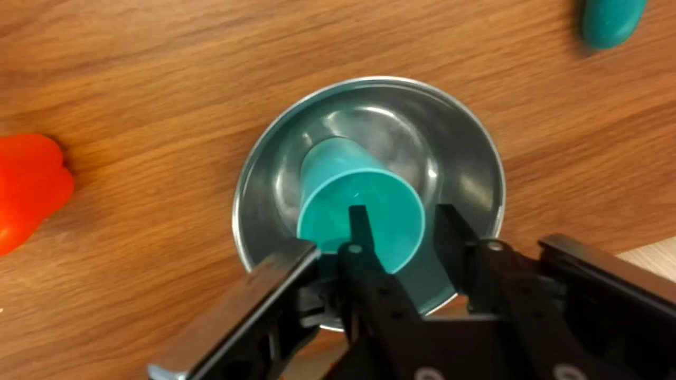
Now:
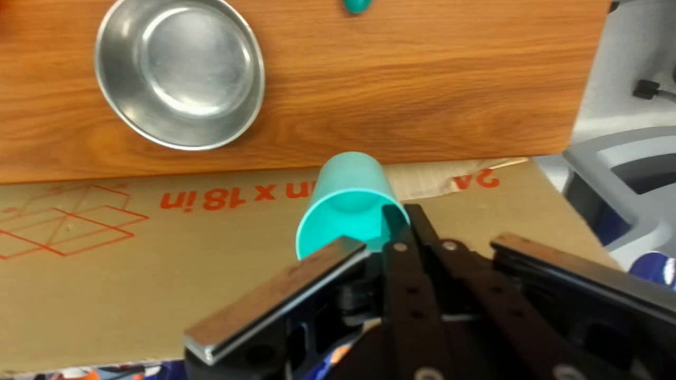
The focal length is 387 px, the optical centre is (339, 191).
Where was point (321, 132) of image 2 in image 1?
[551, 229]
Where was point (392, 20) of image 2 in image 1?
[648, 45]
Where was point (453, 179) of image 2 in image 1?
out of view
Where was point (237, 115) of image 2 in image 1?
hidden
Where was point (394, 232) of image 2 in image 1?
on the gripper
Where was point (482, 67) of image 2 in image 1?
out of view
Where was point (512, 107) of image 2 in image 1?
out of view
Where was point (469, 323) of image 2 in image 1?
on the gripper
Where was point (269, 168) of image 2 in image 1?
hidden
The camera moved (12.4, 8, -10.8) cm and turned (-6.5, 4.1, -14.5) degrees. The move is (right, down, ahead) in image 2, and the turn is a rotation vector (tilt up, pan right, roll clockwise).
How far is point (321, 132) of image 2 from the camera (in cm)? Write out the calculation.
Match in image 1: (551, 229)
Lens distortion: small
Corrected for the turn = (551, 229) rotated by (6.5, -4.1, 14.5) degrees = (504, 231)
Shift in x = 504 - 321 = 183 px
Pixels from centre = 504 - 339 = 165 px
Depth = (focal length * move right - pixels from centre * move ahead) / shift = (387 * 12.4 - 165 * (-10.8)) / 183 = (4798.8 - (-1782)) / 183 = 6580.8 / 183 = 36.0 cm
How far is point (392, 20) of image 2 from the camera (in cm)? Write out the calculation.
Match in image 1: (648, 45)
Lens distortion: small
Corrected for the turn = (648, 45) rotated by (6.5, -4.1, 14.5) degrees = (646, 82)
Shift in x = 646 - 392 = 254 px
Pixels from centre = 646 - 339 = 307 px
Depth = (focal length * move right - pixels from centre * move ahead) / shift = (387 * 12.4 - 307 * (-10.8)) / 254 = (4798.8 - (-3315.6)) / 254 = 8114.4 / 254 = 31.9 cm
